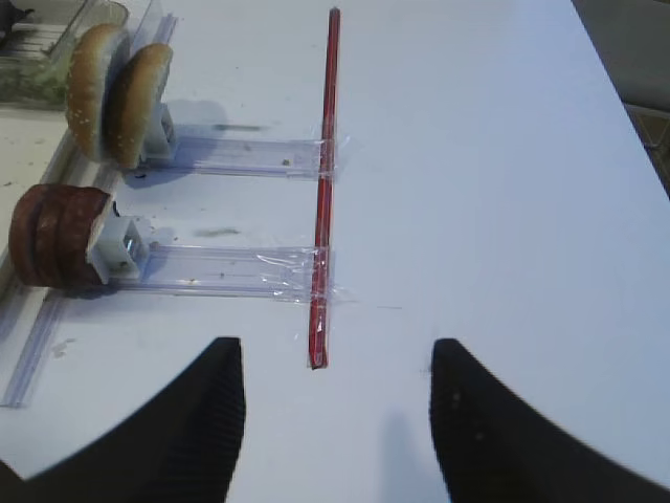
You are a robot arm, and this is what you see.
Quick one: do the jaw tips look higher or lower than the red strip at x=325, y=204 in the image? lower
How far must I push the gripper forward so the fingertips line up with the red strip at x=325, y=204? 26.8 centimetres
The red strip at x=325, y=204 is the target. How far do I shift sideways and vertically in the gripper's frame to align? left 0.8 centimetres, down 4.6 centimetres
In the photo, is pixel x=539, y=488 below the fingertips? yes
